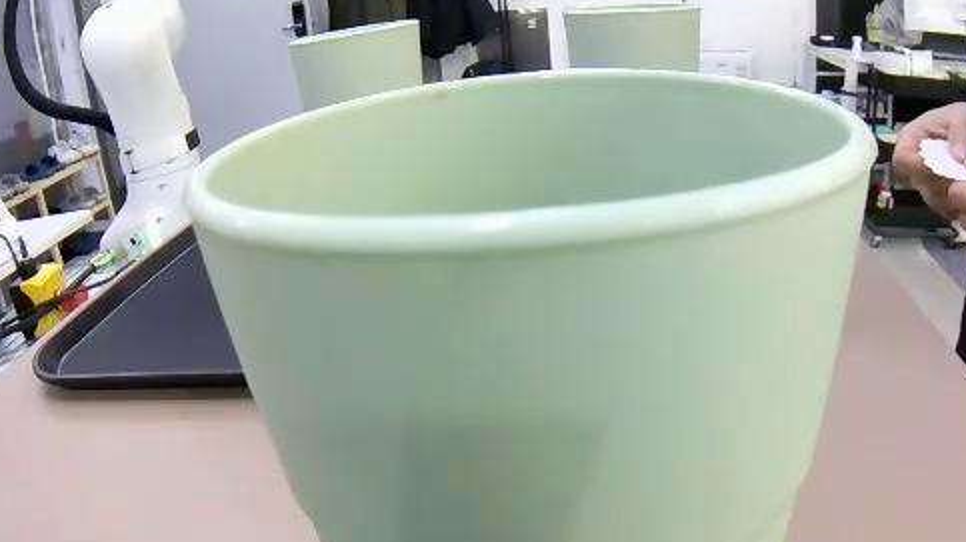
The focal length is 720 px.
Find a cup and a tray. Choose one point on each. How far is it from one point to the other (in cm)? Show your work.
Cup: pixel (533, 307), depth ≈ 5.7 cm
Tray: pixel (155, 333), depth ≈ 42.0 cm
Difference across the image ≈ 25.2 cm
Depth difference = 42.0 - 5.7 = 36.3 cm
Distance = sqrt(difference across the image^2 + depth difference^2) = sqrt(25.2^2 + 36.3^2) = 44.2 cm
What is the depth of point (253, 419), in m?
0.329
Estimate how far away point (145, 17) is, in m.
0.719
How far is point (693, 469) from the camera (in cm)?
6.9
